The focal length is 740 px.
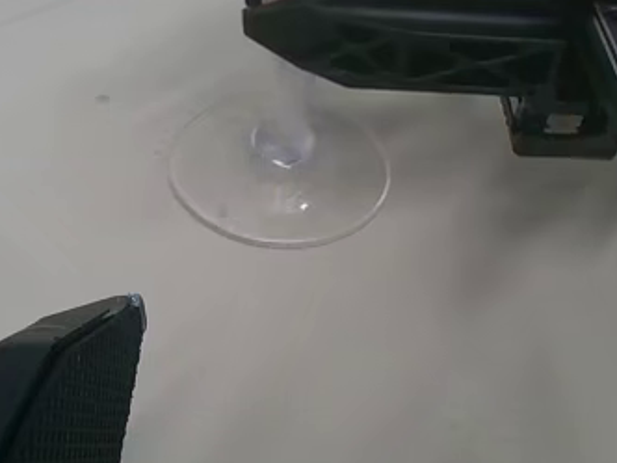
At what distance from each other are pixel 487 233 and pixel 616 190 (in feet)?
0.17

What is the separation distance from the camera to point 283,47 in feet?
0.58

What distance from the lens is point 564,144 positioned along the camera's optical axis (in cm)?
18.9

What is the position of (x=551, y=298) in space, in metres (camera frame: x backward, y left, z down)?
(-0.205, -0.068, 0.019)

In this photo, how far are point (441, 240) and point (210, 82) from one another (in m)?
0.10

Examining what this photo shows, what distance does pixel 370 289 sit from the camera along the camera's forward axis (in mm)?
203

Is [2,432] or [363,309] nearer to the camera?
[2,432]

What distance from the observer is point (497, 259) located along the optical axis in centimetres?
21.4

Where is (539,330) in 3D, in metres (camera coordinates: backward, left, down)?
(-0.198, -0.063, 0.027)

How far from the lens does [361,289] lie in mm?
203

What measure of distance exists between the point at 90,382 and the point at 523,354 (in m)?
0.14

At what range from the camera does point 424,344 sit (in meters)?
0.19

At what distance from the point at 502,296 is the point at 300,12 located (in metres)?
0.10

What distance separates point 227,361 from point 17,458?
12.0cm

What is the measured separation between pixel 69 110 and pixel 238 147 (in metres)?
0.06

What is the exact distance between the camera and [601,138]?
184mm

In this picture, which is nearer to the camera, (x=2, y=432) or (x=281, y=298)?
(x=2, y=432)

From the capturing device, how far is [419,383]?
0.604 feet

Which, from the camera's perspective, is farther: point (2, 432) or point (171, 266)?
point (171, 266)

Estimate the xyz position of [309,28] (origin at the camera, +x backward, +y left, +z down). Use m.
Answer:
(-0.171, 0.000, -0.047)

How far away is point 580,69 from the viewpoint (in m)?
0.17
